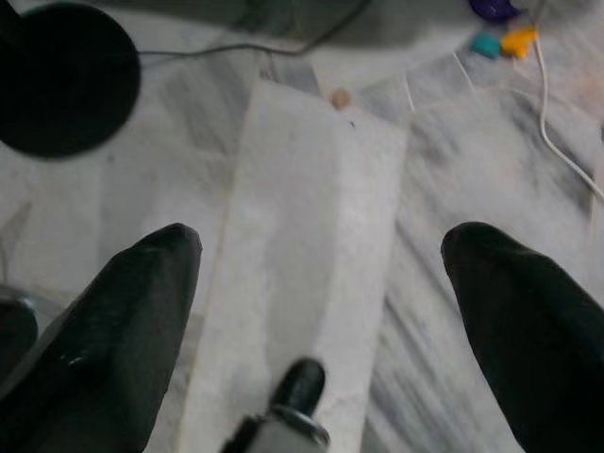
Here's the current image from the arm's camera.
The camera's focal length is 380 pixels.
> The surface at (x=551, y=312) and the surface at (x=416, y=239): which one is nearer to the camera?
Looks like the surface at (x=551, y=312).
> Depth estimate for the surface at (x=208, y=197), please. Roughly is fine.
Its depth is about 662 mm.
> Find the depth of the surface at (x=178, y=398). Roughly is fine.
Depth: 624 mm.
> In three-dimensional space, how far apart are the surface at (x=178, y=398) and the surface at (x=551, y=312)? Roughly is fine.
It's about 669 mm.
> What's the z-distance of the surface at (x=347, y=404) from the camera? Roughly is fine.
Depth: 614 mm.
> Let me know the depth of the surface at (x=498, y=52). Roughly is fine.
It's roughly 667 mm from the lens.
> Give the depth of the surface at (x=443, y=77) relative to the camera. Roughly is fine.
Estimated at 672 mm.
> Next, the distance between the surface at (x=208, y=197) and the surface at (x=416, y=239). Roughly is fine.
362 mm
